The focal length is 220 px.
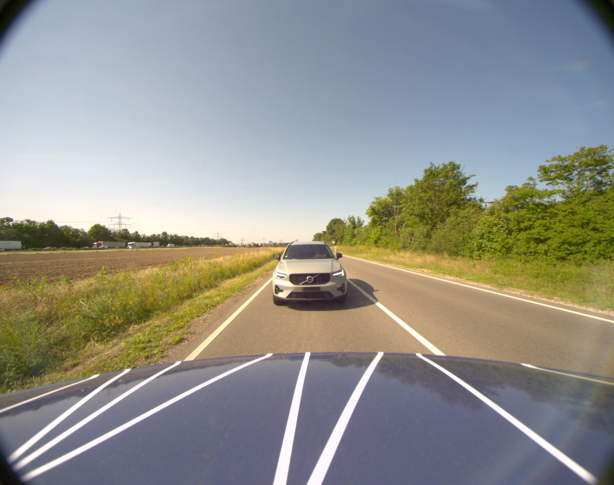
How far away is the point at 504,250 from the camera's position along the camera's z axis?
395 inches

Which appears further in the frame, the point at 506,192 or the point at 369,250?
the point at 369,250

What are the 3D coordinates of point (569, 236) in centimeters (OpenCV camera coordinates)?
(925, -30, 762)

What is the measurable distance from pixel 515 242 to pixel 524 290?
405 cm

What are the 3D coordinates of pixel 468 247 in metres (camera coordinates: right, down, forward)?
(8.86, 0.16, 11.90)

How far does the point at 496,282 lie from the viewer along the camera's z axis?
329 inches

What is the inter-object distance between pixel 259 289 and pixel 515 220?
448 inches

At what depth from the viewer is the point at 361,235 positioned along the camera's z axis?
35.3 m

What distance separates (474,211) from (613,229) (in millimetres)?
7839

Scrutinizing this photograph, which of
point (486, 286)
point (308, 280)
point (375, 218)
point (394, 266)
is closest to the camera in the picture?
point (308, 280)

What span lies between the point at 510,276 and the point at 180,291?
12.5 meters

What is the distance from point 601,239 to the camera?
666 cm

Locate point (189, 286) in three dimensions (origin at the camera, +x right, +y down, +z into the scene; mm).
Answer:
(-4260, 1485, 7723)

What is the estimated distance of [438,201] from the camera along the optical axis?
17.4 metres

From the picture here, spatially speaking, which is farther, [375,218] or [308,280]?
[375,218]

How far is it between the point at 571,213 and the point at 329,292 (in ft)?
32.6

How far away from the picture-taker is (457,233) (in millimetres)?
13255

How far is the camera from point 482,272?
1018cm

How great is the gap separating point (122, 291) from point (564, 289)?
42.6ft

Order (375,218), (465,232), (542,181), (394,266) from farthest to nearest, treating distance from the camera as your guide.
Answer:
(375,218) → (394,266) → (465,232) → (542,181)

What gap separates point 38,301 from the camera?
487cm

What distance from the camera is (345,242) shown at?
161 feet
